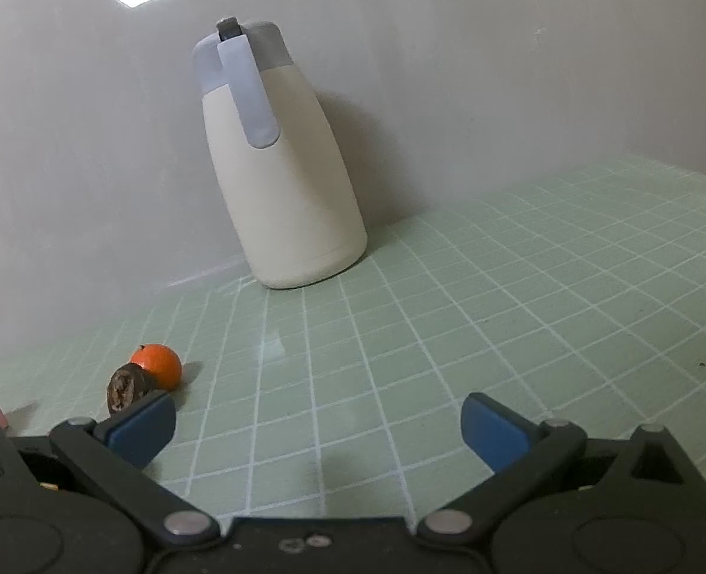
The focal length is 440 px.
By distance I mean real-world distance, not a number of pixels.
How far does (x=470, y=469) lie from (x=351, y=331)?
161mm

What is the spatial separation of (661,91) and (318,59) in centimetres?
52.4

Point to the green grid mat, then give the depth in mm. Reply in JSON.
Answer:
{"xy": [539, 316], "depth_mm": 258}

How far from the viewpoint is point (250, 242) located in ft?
1.38

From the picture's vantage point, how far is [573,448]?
77 mm

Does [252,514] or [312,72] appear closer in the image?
[252,514]

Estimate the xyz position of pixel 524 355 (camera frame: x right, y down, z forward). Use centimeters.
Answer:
(9.5, 3.7, 22.9)

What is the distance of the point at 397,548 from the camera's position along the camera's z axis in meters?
0.05

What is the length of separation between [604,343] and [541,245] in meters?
0.16

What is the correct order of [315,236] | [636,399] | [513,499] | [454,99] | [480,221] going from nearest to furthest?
[513,499], [636,399], [315,236], [480,221], [454,99]

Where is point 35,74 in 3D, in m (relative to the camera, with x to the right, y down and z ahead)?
(-0.414, -0.287, 0.422)

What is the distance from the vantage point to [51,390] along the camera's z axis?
14.31 inches

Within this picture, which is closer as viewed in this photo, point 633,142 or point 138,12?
point 138,12

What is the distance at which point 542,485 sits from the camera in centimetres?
6.7

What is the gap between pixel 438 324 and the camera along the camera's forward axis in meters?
0.29

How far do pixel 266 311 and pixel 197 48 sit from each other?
261 mm

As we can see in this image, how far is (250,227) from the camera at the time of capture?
0.41m

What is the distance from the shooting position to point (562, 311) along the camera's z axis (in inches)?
9.99
